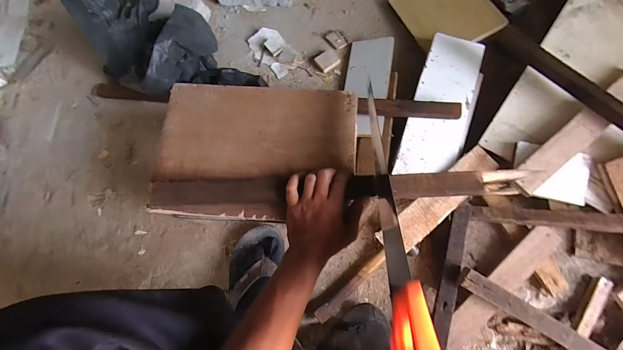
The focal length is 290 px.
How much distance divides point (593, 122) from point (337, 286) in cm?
60.2

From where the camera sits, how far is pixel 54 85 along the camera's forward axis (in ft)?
2.521

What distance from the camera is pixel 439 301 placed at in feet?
1.833

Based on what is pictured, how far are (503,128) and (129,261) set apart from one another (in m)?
0.852

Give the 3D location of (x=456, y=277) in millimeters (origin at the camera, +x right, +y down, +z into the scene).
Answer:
(283, 200, 563)

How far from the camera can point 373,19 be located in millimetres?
769

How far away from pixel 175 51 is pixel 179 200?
375mm

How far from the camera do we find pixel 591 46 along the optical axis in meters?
0.615

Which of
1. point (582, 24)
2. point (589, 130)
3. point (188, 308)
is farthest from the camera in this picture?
point (582, 24)

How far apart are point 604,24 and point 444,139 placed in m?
0.421

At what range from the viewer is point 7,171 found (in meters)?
0.702

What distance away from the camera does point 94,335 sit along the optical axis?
0.201m

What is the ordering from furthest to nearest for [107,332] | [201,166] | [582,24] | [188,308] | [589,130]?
[582,24] > [589,130] > [201,166] > [188,308] > [107,332]

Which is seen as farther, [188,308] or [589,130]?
[589,130]

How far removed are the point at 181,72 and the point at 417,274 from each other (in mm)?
707

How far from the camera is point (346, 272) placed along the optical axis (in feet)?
2.004

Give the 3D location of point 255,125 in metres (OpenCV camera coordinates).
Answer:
(-0.092, -0.082, 0.476)

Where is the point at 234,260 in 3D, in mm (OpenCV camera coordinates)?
(-161, 178, 601)

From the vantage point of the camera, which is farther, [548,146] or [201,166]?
[548,146]

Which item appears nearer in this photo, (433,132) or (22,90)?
(433,132)

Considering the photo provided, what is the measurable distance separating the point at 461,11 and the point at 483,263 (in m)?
0.595

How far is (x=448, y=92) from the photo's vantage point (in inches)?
25.36

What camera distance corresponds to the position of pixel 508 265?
0.574m
